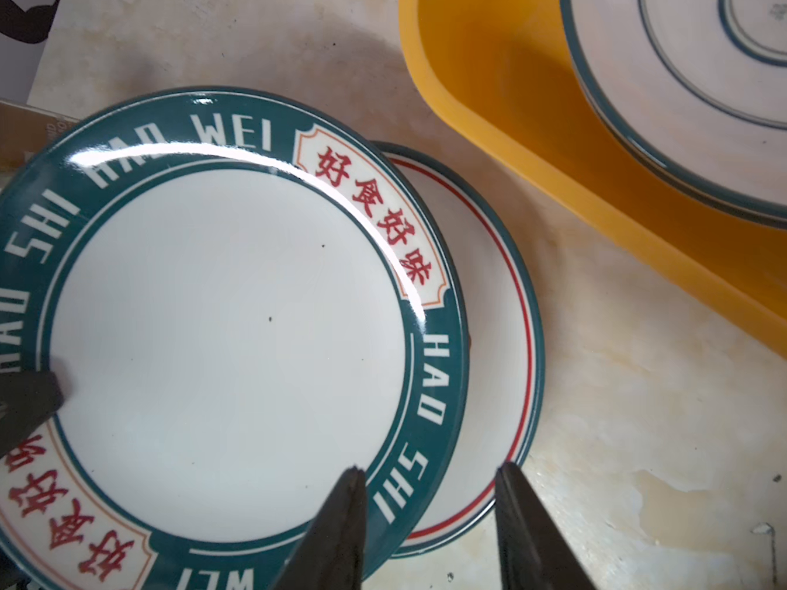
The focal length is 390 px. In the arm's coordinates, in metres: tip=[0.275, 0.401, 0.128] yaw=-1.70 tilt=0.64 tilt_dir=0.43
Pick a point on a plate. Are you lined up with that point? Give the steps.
Plate: pixel (208, 260)
Where the gripper would land if lowered straight down: (501, 391)
Error right in the image ≈ -0.109 m
Error up in the image ≈ 0.055 m
Image right, in the arm's axes = (cos(yaw), sin(yaw)) = (cos(-1.70), sin(-1.70)) = (-0.129, -0.992)
Image up, in the arm's axes = (-sin(yaw), cos(yaw)) = (0.992, -0.129)
Move = error right * image right + error up * image up = -0.109 * (-0.129, -0.992) + 0.055 * (0.992, -0.129) = (0.069, 0.101) m
Goal = tip + move = (0.275, 0.401) + (0.069, 0.101) = (0.344, 0.502) m
Length of the move = sqrt(0.069^2 + 0.101^2) = 0.122 m
Lined up (within 0.02 m)? 0.122 >= 0.02, so no
